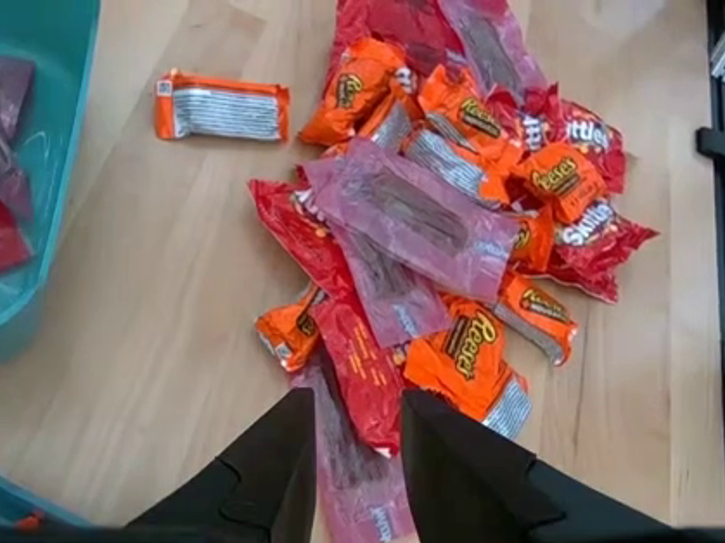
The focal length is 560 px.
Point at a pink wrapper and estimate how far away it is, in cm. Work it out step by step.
Position in the image: (383, 198)
Edges: (315, 163), (505, 266)
Apparent size = √((505 - 315)² + (266 - 163)²) = 216 px
Physical size ≈ 12.1 cm
Depth = focal length · physical size / apparent size = 560 · 12.1 / 216 = 31.4 cm
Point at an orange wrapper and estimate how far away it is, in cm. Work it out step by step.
Position in the image: (371, 66)
Edges: (323, 144), (384, 43)
Apparent size = √((384 - 323)² + (144 - 43)²) = 118 px
Physical size ≈ 7.4 cm
Depth = focal length · physical size / apparent size = 560 · 7.4 / 118 = 35.1 cm
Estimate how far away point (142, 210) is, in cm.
29.9
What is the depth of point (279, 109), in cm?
32.9
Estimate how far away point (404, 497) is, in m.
0.283
